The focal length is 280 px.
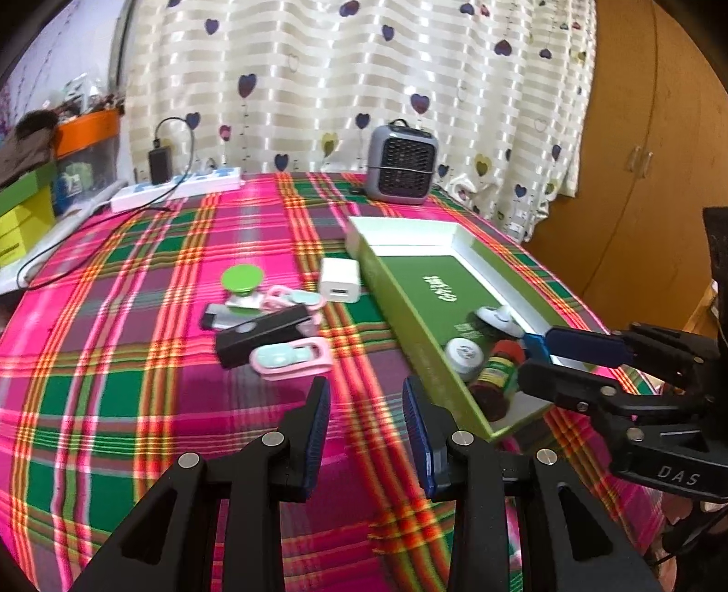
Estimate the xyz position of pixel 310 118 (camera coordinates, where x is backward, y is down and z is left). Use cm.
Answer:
(-61.1, -45.0, 13.5)

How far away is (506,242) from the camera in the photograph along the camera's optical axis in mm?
424

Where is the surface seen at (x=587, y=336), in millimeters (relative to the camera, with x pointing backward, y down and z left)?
(-125, 21, -129)

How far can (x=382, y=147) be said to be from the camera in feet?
1.31

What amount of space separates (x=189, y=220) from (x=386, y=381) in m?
0.33

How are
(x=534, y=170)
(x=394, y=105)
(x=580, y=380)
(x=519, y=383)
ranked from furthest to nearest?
(x=534, y=170)
(x=394, y=105)
(x=519, y=383)
(x=580, y=380)

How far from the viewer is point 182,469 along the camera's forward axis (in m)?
0.06

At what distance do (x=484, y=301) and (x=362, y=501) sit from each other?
21.9cm

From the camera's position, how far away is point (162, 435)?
119 millimetres

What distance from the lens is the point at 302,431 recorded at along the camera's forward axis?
0.08 metres

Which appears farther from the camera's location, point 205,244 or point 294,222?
point 294,222

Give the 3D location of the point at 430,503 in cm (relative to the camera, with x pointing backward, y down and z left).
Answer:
(-11.7, 10.9, -3.6)

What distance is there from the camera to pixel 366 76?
0.55 meters

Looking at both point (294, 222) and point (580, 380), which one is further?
point (294, 222)

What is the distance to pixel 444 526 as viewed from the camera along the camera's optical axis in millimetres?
106

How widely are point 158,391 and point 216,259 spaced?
0.517ft

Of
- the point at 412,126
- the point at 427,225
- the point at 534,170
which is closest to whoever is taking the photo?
the point at 427,225

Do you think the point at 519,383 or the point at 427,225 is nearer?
the point at 519,383

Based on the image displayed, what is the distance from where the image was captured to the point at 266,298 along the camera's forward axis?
20.1cm

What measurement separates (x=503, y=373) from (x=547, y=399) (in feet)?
0.15

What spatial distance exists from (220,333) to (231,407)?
48 millimetres

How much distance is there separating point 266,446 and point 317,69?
76.6cm

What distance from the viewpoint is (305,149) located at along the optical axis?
2.158ft
